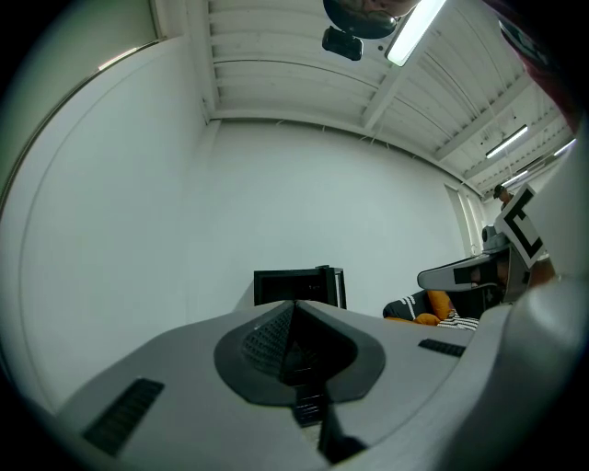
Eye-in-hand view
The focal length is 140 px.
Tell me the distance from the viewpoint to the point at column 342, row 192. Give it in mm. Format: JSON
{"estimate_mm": 1367}
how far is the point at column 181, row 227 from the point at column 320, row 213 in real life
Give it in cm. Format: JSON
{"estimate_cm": 121.2}
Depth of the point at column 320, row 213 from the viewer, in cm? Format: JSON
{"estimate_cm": 125.7}
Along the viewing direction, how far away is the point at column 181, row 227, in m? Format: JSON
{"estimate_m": 0.959}
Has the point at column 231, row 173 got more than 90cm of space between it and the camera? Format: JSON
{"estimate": true}
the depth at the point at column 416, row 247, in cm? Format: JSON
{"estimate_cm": 133.6}
